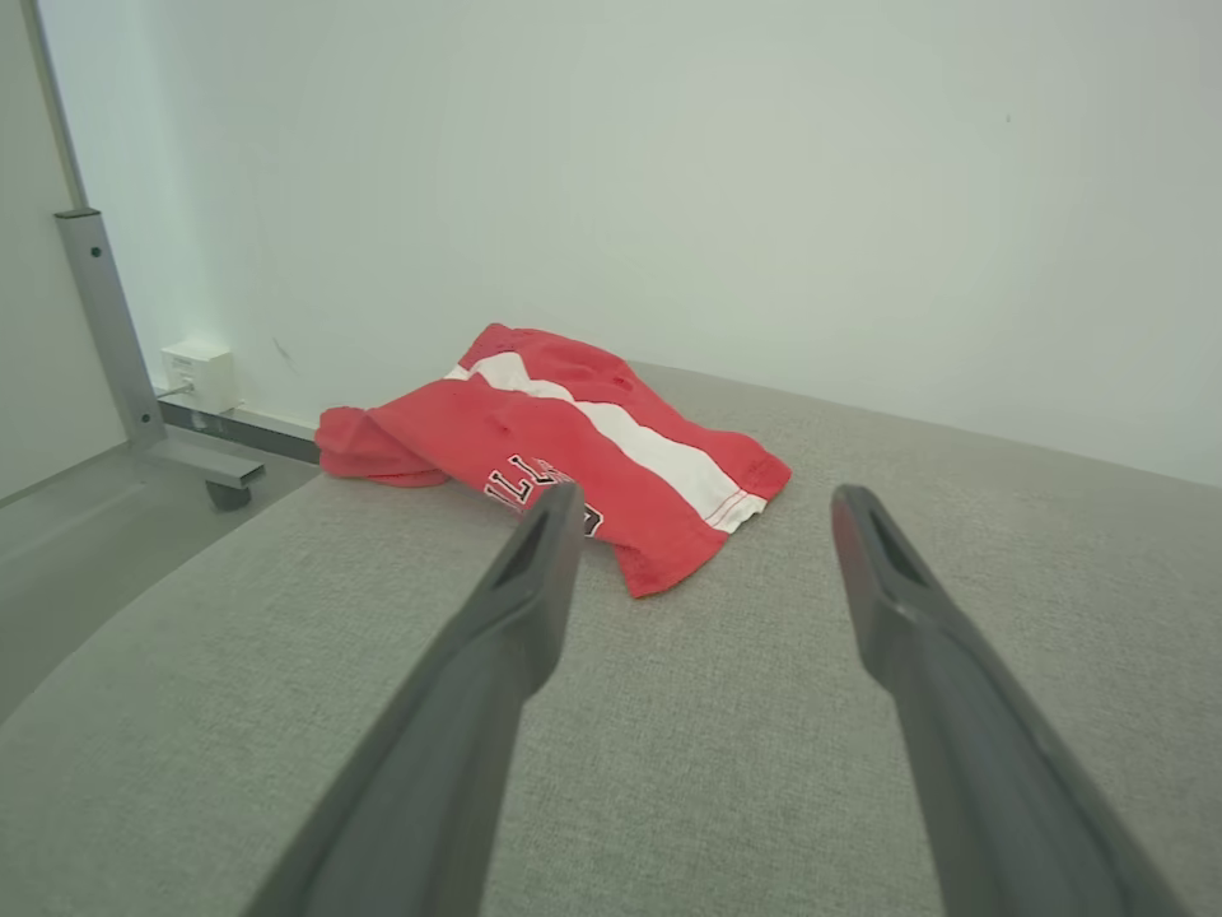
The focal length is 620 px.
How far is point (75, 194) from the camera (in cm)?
68.5
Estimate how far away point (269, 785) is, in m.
0.21
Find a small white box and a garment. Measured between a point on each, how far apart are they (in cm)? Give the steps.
Small white box: pixel (196, 361), depth ≈ 87.5 cm
Garment: pixel (541, 415), depth ≈ 34.6 cm
Difference in the image plane ≈ 65.0 cm
Depth difference = 87.5 − 34.6 = 52.9 cm
Straight-line distance = √(difference in the image plane² + depth difference²) = √(65.0² + 52.9²) = 83.8 cm
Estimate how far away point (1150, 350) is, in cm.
62.3
